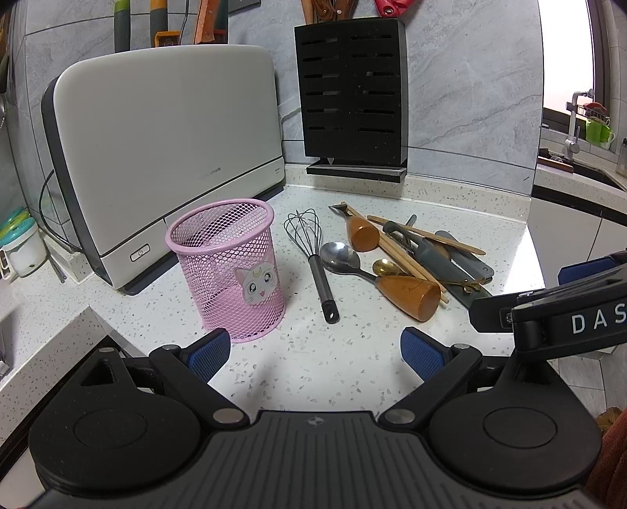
- Depth estimate for point (443, 151), please. Answer in inches. Return JSON.
- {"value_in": 15.8}
- Give the depth of point (267, 135) relative to the camera. Answer in inches. Return JSON.
- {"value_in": 18.3}
- Depth to point (395, 491), please. Answer in inches. Return JSON.
- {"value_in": 1.5}
